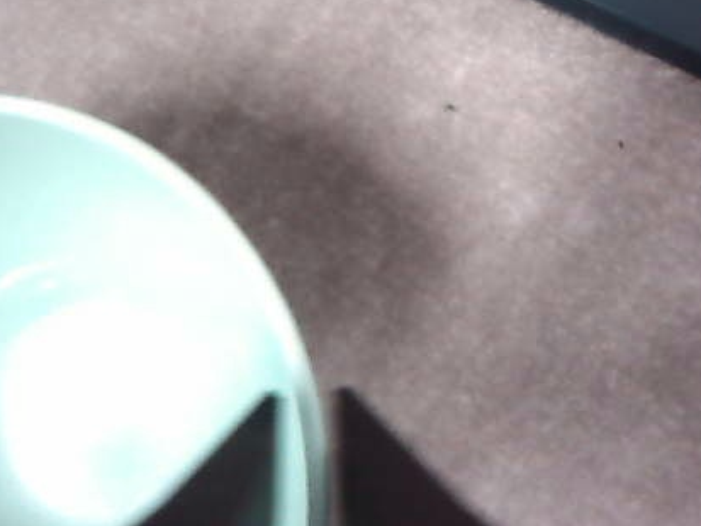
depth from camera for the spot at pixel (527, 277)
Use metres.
0.158

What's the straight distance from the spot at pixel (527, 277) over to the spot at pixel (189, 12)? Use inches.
3.7

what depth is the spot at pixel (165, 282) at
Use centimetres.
15.7

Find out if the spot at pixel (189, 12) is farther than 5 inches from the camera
yes

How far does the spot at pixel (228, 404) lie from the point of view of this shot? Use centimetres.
15.6

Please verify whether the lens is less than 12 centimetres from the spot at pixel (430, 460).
no

